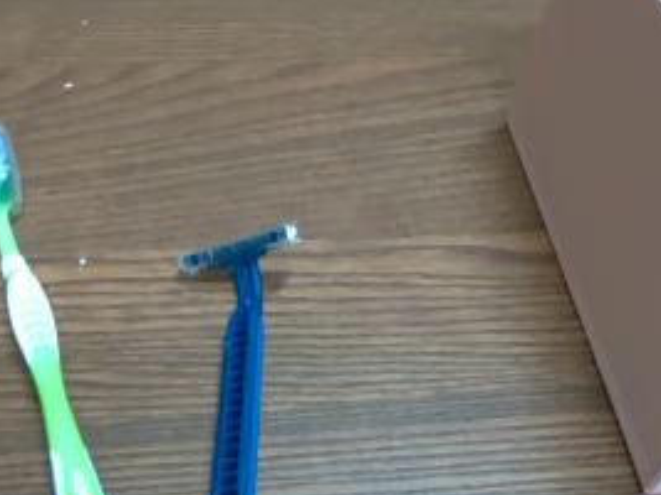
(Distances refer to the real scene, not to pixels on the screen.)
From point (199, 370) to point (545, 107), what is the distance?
6.58 inches

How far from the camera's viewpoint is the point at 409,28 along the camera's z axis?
0.413m

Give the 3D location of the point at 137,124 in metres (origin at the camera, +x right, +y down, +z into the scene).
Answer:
(-0.082, -0.051, 0.339)

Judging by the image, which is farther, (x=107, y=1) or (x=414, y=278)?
(x=107, y=1)

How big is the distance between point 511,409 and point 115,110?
0.674 ft

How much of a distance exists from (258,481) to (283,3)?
270 millimetres

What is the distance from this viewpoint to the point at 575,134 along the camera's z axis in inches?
11.59

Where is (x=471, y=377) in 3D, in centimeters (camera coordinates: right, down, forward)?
(4.6, 4.3, 26.5)

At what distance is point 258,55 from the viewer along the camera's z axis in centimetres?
38.3

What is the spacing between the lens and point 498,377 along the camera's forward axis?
266mm

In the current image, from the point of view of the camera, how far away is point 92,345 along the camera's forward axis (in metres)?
0.257

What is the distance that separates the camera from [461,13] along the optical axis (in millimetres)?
428

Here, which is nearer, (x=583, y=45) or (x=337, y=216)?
(x=583, y=45)

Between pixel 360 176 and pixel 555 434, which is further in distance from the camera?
pixel 360 176

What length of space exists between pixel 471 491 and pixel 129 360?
4.48 inches

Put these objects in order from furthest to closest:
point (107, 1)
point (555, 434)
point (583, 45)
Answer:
point (107, 1), point (583, 45), point (555, 434)

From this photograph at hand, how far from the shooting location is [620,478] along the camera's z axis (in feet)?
0.801

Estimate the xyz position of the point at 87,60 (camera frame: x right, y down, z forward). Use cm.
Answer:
(-11.2, -8.5, 36.9)

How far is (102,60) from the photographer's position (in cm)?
37.0

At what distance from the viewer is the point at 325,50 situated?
392 mm

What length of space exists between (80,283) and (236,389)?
7.2 cm

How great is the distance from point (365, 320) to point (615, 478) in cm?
9.3

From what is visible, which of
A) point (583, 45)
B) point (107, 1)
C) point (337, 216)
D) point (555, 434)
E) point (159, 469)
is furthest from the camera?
point (107, 1)
